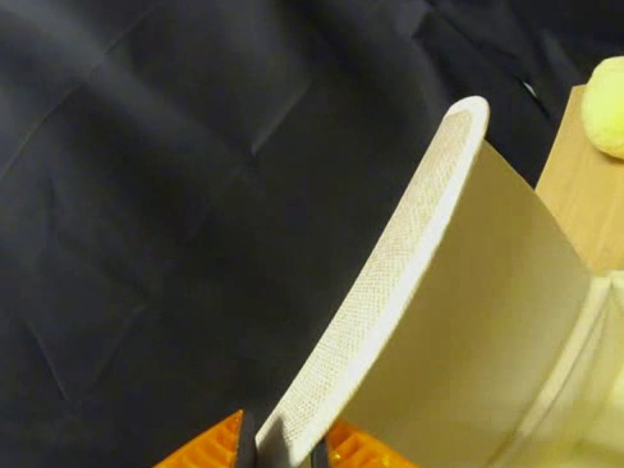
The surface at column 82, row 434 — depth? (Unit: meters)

0.63 meters, roughly.

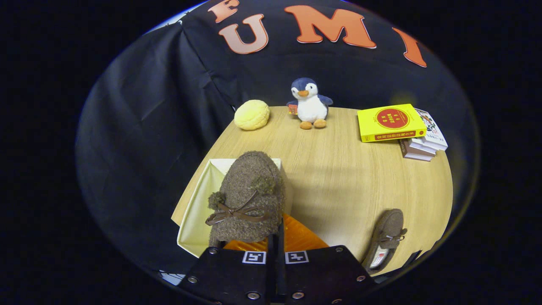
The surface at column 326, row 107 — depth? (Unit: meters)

0.49 meters, roughly.

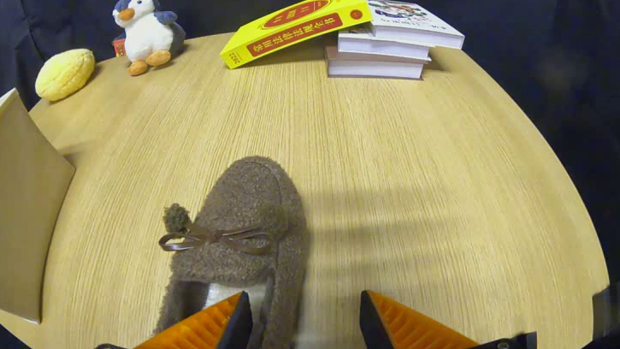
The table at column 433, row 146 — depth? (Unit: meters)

0.30 meters, roughly.

